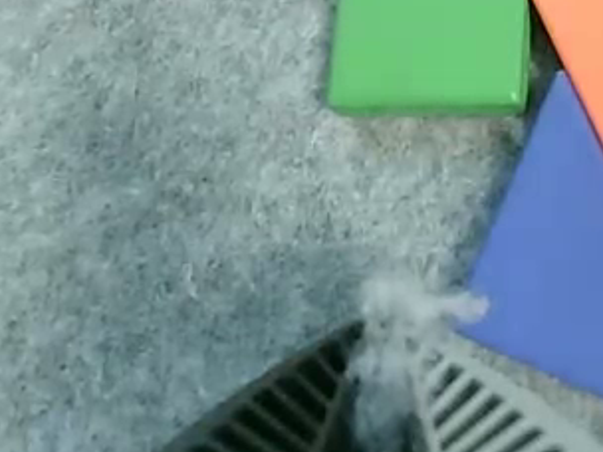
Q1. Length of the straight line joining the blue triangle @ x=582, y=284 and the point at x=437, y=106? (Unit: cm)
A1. 4.1 cm

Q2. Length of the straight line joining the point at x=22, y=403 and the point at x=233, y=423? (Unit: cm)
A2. 10.1 cm

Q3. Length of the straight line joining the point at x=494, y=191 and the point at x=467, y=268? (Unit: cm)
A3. 1.4 cm

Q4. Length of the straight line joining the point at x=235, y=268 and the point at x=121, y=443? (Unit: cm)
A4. 4.0 cm

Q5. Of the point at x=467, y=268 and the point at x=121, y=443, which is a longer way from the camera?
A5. the point at x=121, y=443

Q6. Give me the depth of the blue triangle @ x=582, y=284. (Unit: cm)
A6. 13.6 cm

